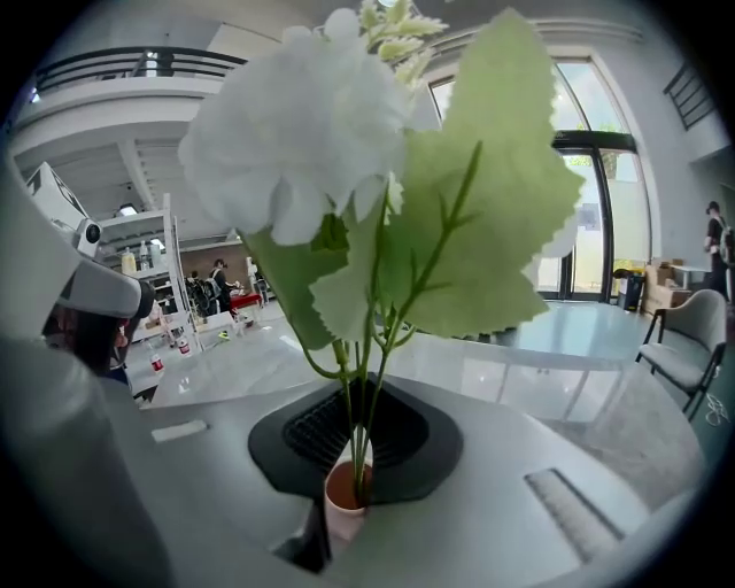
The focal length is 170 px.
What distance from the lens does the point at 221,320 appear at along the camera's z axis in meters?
1.752

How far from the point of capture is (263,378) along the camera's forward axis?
374 millimetres

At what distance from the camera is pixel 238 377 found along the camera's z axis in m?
0.370

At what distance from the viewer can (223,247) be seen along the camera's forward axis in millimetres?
5007

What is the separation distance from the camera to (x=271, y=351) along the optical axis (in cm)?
49.7
